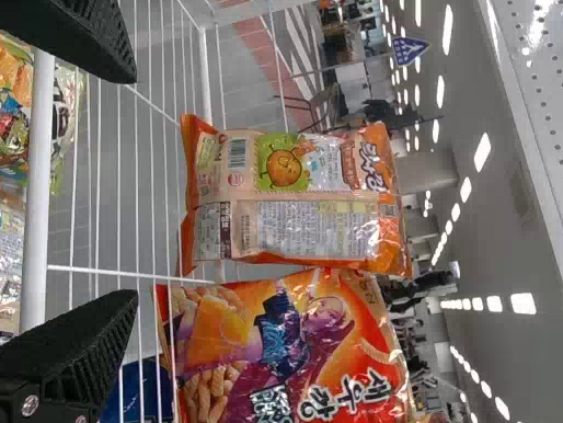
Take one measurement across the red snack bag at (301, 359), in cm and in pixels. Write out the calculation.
True span ≈ 20.5 cm
Opposite edges: (176, 374), (400, 349)
Span in the image = sqrt((400 - 176)^2 + (374 - 349)^2) = 225 px
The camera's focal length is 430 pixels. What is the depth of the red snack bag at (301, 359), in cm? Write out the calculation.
Depth = focal length * true span / span in the image = 430 * 20.5 / 225 = 39.2 cm
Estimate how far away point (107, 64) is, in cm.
15.1
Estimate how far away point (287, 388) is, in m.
0.362
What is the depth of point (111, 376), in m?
0.127
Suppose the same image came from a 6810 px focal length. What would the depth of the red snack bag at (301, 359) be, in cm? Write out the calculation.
Depth = focal length * true span / span in the image = 6810 * 20.5 / 225 = 620.5 cm
